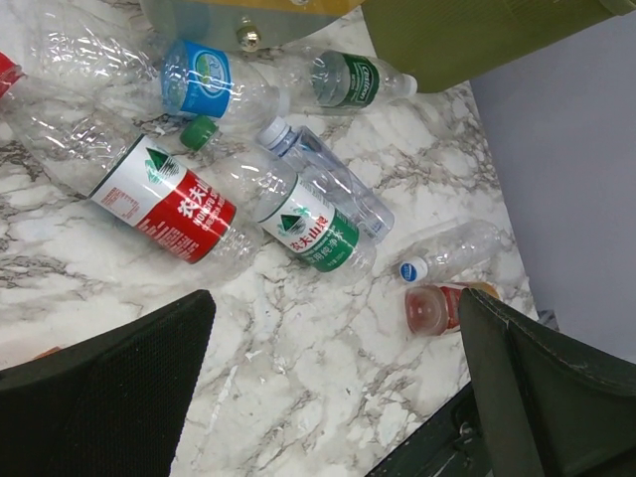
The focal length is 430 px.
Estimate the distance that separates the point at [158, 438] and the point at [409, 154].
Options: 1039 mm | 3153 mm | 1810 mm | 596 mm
596 mm
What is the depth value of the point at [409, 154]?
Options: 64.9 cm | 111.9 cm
64.9 cm
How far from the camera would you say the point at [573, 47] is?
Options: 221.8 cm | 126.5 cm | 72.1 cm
72.1 cm
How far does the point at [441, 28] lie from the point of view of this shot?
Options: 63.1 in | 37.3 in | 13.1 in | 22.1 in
22.1 in
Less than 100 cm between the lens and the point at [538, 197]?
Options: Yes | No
Yes
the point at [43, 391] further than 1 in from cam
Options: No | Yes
Yes
